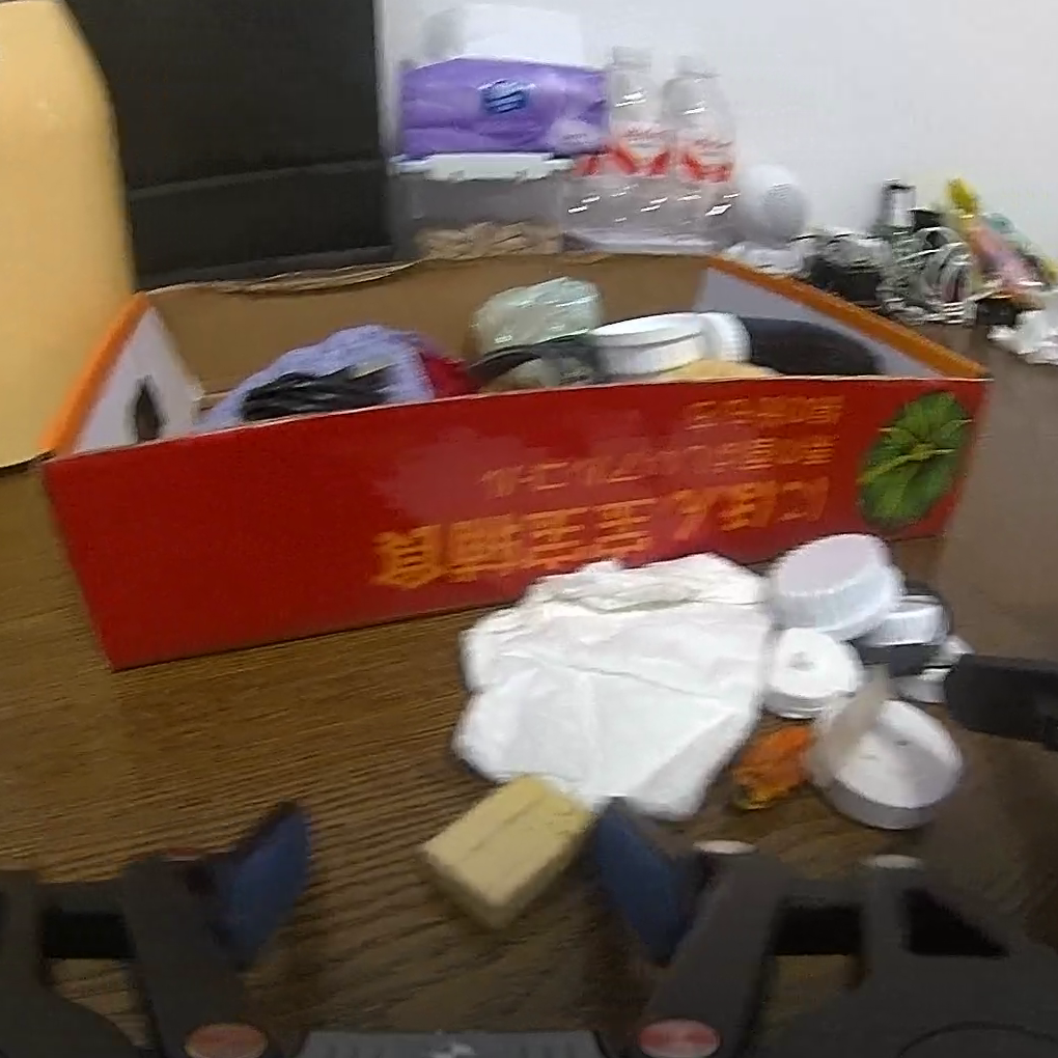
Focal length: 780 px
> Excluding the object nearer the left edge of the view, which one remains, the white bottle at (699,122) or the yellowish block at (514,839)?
The white bottle.
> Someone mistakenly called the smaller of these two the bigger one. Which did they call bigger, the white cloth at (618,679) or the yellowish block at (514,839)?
The yellowish block.
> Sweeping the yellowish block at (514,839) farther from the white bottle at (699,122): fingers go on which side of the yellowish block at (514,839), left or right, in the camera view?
Right.
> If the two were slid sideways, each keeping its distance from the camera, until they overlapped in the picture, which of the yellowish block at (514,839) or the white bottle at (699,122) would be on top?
The yellowish block.
